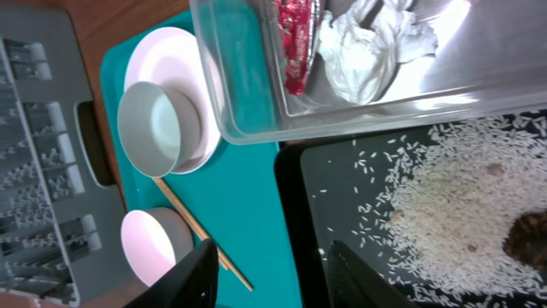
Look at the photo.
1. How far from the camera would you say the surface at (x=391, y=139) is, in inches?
10 in
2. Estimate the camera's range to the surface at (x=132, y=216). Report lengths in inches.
16 in
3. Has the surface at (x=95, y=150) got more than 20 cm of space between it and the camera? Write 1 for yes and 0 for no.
1
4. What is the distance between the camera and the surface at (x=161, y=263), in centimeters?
43 cm
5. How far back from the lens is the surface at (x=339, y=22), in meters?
0.23 m
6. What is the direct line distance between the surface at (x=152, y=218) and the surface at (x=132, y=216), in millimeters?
50 mm
